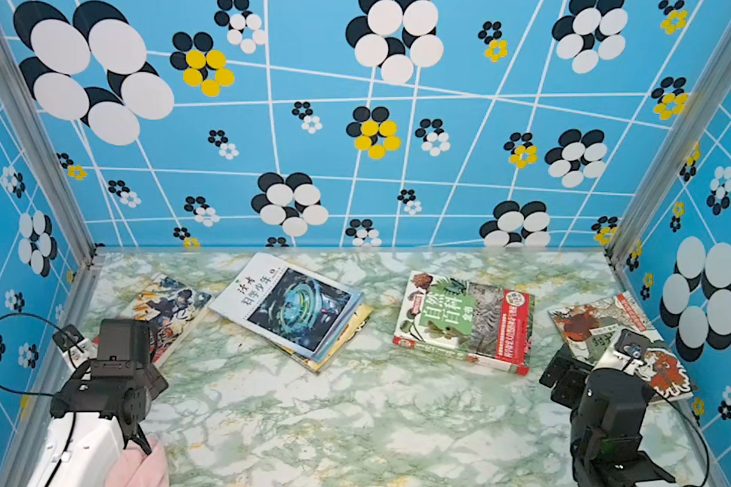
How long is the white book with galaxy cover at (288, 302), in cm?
25.9
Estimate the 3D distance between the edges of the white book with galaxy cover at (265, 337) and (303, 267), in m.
0.18
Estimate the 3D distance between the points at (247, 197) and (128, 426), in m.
0.68
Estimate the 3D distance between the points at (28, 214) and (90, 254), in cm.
21.0
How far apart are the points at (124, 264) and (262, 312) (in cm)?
34.1
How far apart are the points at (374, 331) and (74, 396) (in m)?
0.63
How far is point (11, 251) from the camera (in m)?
0.99
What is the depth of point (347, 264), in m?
1.21
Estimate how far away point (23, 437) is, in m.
1.00
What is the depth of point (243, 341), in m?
1.07
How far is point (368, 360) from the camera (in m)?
1.04
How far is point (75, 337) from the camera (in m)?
0.73
